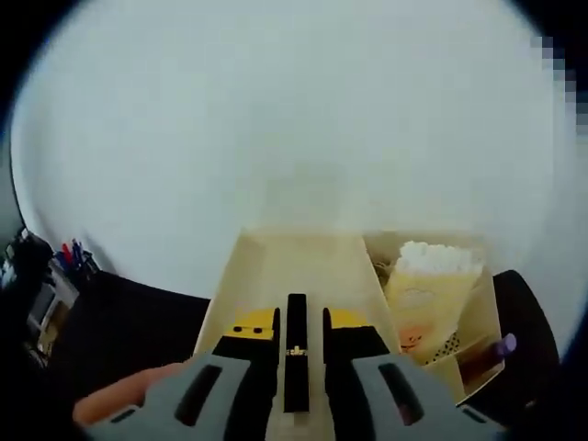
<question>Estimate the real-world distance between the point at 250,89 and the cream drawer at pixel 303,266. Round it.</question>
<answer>Approximately 16cm.</answer>
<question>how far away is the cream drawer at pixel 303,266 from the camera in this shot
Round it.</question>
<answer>Approximately 17cm.</answer>
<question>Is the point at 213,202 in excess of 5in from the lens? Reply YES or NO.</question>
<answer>YES.</answer>
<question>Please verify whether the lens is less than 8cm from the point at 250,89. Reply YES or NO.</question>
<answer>NO.</answer>
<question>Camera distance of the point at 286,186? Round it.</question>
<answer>Approximately 18cm.</answer>
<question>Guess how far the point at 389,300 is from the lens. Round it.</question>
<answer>Approximately 15cm.</answer>
